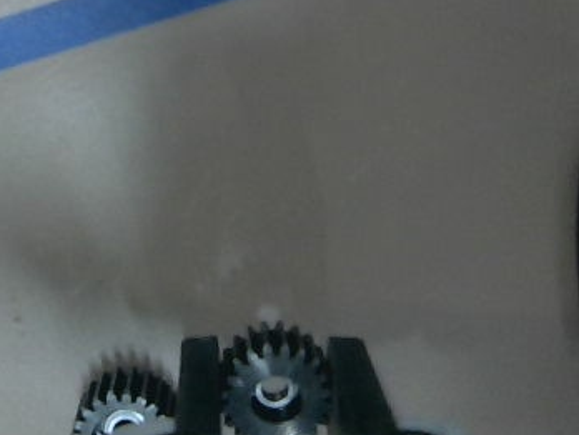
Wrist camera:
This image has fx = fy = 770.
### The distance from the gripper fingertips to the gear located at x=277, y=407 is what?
Around 0.4 in.

